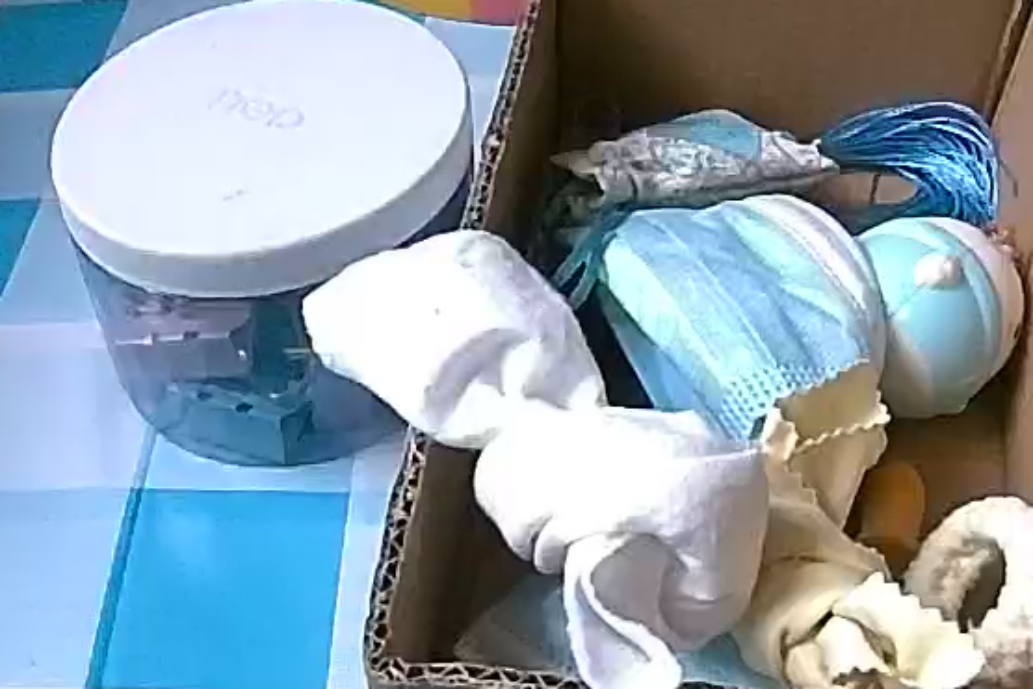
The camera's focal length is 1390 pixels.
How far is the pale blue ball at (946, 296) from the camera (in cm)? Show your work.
Real size ~ 4.4 cm
Endpoints: (933, 216), (965, 407)
Size in pixels = sqrt((965 - 933)**2 + (407 - 216)**2) = 194 px
Depth = focal length * real size / size in pixels = 1390 * 4.4 / 194 = 31.5 cm
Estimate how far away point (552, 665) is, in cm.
25.5
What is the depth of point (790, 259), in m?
0.297
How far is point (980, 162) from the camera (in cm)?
36.7
